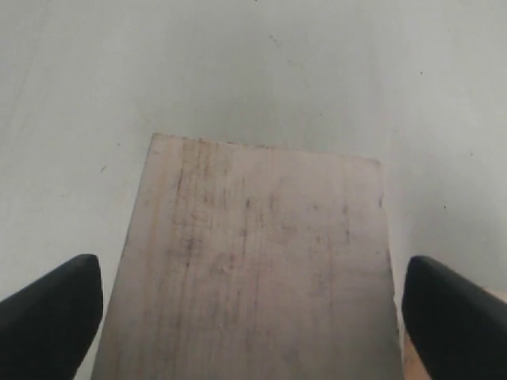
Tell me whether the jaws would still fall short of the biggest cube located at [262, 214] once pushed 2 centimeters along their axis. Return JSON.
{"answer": false}
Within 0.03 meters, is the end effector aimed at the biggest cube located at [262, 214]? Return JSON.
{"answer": true}
